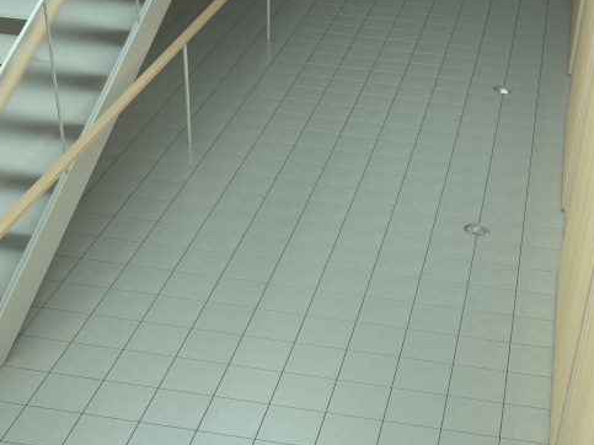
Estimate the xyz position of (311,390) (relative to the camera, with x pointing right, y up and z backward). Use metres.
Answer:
(0.08, -0.95, -5.90)

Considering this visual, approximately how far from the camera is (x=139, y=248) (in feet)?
24.1

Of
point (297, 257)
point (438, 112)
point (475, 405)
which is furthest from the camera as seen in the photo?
point (438, 112)

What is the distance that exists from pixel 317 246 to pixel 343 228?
13.4 inches

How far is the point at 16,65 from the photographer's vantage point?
6097 millimetres

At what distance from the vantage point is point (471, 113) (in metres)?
9.70

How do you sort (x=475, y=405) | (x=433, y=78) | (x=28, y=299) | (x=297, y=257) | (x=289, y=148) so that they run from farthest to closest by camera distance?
(x=433, y=78)
(x=289, y=148)
(x=297, y=257)
(x=28, y=299)
(x=475, y=405)

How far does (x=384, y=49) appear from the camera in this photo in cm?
1116

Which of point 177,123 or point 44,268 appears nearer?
point 44,268

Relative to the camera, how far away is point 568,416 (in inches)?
195

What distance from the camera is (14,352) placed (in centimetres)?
621

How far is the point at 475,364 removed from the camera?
6162 millimetres

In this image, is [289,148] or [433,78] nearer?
[289,148]

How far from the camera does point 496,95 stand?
10.1 meters

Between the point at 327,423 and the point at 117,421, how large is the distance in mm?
1141

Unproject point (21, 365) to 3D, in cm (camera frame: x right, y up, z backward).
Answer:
(-159, -83, -608)

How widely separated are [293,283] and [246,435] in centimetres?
164

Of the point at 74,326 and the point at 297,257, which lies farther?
the point at 297,257

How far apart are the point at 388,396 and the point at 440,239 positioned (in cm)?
198

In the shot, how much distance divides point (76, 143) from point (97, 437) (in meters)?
2.03

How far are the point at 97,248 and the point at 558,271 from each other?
314cm

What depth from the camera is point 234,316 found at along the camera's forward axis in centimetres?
659

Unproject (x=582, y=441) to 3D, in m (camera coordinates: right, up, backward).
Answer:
(1.09, -0.83, -3.88)
